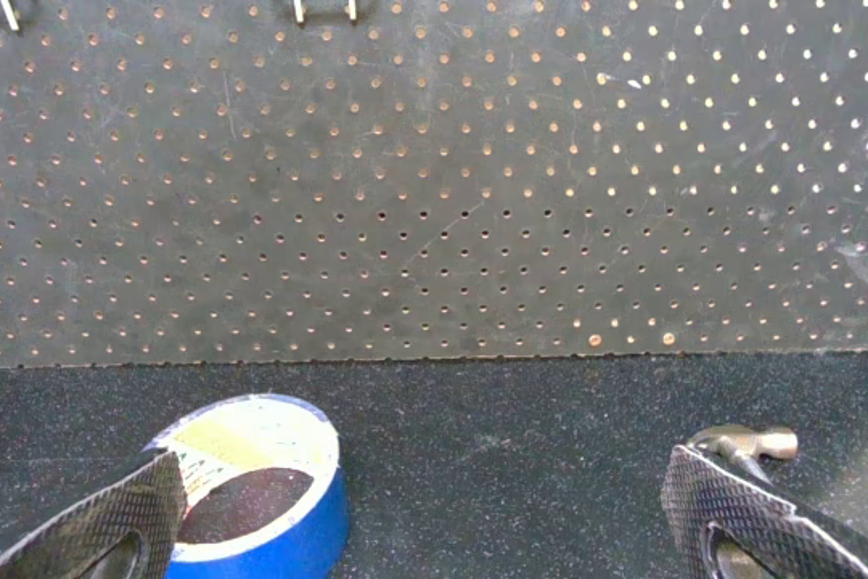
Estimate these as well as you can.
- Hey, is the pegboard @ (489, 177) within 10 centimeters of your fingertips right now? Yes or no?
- No
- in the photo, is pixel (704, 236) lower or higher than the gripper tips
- Higher
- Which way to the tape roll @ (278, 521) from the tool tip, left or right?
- Left
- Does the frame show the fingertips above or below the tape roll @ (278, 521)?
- Above
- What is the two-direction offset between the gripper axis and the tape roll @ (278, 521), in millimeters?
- 59 millimeters to the left; 104 millimeters down
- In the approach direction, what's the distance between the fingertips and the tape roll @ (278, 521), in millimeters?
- 66 millimeters
